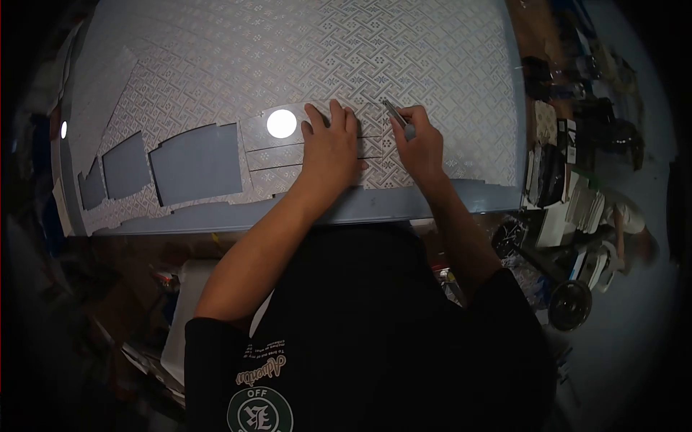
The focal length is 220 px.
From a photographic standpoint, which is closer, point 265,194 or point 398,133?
point 398,133

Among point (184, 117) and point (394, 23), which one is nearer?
point (394, 23)

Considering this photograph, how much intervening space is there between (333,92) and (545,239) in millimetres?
1543

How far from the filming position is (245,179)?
40.8cm

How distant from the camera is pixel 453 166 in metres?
0.429

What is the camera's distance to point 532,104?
37.8 centimetres

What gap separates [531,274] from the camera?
1.684 m

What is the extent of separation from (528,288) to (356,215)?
2519mm

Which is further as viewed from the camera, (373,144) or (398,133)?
(373,144)

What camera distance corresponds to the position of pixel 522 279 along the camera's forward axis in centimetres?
169.8

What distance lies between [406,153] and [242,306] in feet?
1.098

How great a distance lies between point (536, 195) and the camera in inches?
16.87

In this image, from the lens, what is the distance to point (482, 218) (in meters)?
1.513

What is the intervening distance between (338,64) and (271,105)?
148mm

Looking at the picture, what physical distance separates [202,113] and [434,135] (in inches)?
17.57

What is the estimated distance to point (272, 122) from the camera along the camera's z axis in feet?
4.839

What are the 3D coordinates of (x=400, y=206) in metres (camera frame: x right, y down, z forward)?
(0.113, -0.013, 0.455)

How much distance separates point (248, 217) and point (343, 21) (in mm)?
449

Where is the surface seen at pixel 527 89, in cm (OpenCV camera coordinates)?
(47.6, -32.4, 36.3)

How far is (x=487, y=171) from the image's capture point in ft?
1.414

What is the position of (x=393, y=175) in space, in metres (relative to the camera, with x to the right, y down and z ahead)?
(0.093, -0.073, 0.426)
